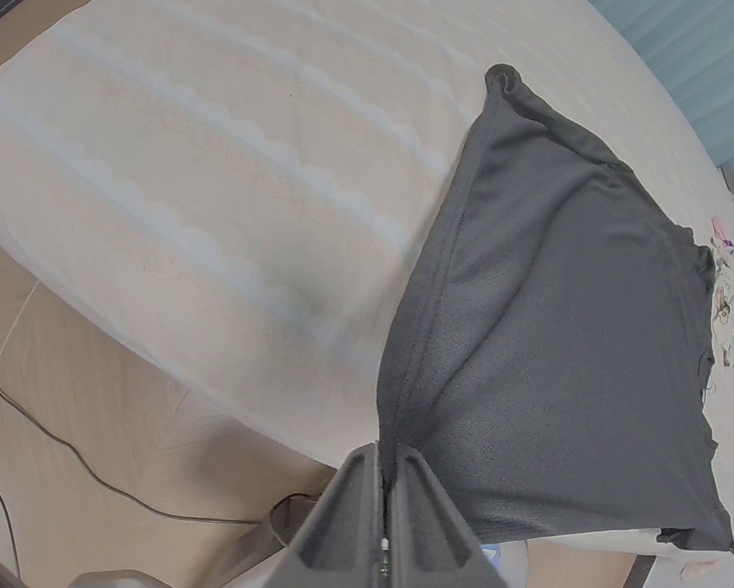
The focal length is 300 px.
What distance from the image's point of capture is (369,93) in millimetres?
214

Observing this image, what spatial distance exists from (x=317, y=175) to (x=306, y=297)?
0.078m

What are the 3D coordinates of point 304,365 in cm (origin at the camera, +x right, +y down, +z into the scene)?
(-3.4, 3.9, 16.4)

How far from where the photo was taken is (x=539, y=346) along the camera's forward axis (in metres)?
0.204

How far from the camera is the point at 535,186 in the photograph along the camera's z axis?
0.231 metres

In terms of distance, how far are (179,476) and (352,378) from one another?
54.4 cm

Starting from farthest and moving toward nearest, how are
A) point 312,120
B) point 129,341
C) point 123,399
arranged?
1. point 123,399
2. point 312,120
3. point 129,341

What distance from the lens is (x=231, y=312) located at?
0.518ft

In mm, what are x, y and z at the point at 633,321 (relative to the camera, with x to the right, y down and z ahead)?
(275, 29, 250)

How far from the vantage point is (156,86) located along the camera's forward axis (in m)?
0.163

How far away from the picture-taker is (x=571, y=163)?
261mm

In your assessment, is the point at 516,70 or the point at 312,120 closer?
the point at 312,120

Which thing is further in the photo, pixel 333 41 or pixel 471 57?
pixel 471 57

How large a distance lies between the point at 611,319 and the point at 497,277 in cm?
15.0

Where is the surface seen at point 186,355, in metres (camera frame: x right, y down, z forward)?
(-0.100, 0.034, 0.153)

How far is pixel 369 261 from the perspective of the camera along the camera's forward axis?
184 millimetres

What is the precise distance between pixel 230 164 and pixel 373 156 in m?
0.094

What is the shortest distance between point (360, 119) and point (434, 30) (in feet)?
0.623

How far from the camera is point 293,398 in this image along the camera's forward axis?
163mm

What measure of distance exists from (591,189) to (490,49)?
0.684 feet

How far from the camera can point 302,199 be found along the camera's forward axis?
17.9 centimetres

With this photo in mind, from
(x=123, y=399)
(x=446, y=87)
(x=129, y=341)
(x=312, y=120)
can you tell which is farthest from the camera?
(x=123, y=399)

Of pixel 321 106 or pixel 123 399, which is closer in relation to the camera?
pixel 321 106
